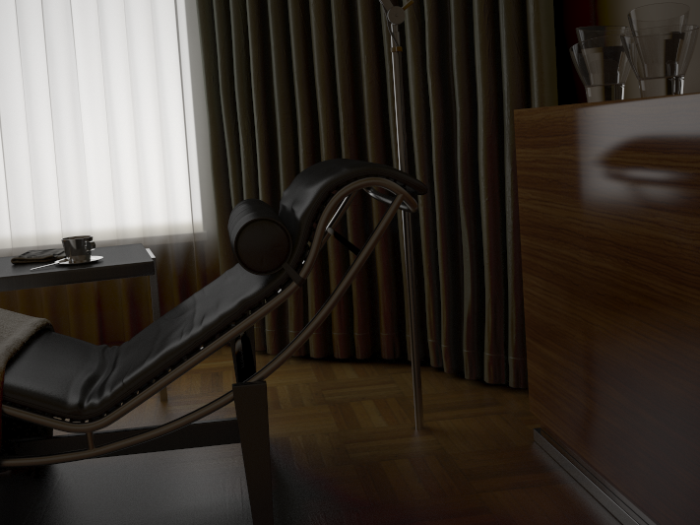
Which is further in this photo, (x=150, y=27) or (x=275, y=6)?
(x=150, y=27)

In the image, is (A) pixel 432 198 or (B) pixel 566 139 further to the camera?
(A) pixel 432 198

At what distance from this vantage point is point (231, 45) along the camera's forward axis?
11.2ft

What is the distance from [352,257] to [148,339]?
114cm

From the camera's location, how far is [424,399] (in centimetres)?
284

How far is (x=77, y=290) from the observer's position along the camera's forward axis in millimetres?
3628

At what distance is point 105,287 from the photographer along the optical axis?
145 inches

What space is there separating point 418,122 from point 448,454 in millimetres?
1166

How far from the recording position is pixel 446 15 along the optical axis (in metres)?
2.90

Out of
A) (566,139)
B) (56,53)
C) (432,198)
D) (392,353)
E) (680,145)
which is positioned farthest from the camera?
(56,53)

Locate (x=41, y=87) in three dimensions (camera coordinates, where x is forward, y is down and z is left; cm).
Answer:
(352, -73, 128)

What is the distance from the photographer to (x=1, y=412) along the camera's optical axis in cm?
185

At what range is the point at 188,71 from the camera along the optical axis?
357 centimetres

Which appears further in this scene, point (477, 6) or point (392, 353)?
point (392, 353)

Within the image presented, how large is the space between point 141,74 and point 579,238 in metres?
2.24

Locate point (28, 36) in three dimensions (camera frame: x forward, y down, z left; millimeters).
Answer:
(3463, -927, 1326)

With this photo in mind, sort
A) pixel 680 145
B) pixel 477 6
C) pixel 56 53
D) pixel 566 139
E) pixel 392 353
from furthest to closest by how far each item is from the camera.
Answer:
pixel 56 53, pixel 392 353, pixel 477 6, pixel 566 139, pixel 680 145

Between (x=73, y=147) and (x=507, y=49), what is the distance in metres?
1.86

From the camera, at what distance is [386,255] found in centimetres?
319

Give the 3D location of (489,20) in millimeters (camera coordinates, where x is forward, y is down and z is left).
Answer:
(2741, -769, -444)

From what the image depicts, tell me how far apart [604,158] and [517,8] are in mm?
1062

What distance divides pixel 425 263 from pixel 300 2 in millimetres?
1068

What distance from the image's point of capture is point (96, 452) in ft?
6.25
